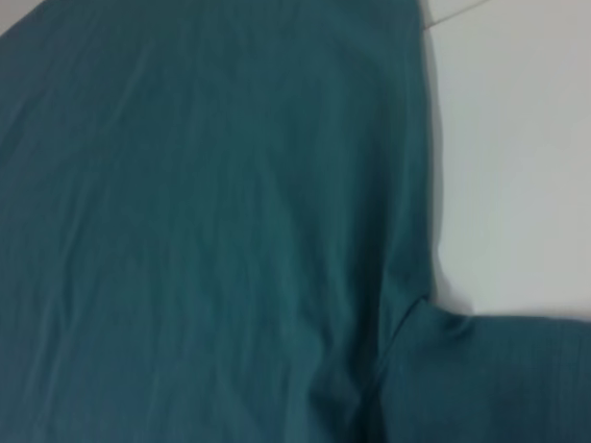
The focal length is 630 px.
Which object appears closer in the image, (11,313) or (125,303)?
(125,303)

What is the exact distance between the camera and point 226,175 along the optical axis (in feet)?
1.181

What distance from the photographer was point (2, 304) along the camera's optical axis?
0.440 m

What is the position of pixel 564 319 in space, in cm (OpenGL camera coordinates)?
(9.3, -3.4, -21.6)

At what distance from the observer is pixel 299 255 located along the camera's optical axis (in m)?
0.298

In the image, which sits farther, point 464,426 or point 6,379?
point 6,379

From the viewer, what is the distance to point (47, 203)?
1.532 ft

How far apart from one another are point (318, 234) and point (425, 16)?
12.9 centimetres

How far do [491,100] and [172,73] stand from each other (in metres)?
0.246

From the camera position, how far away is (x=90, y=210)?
429 mm

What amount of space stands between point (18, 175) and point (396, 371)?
0.389 metres

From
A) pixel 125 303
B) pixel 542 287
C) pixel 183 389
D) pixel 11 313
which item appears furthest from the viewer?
pixel 11 313

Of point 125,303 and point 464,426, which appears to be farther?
point 125,303

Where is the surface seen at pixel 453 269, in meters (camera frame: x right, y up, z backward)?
(0.064, -0.019, -0.252)

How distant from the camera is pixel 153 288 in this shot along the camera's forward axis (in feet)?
1.161

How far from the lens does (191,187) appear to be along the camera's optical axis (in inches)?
14.76

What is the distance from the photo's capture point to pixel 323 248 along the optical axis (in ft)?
0.952

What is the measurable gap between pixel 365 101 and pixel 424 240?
0.299ft

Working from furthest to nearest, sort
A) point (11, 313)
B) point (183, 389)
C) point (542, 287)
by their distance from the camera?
point (11, 313) → point (183, 389) → point (542, 287)

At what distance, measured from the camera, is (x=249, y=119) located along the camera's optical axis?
371mm

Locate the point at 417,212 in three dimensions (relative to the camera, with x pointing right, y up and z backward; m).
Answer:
(0.052, 0.004, -0.269)

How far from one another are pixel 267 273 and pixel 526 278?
0.124 metres

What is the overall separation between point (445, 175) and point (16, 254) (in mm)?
326
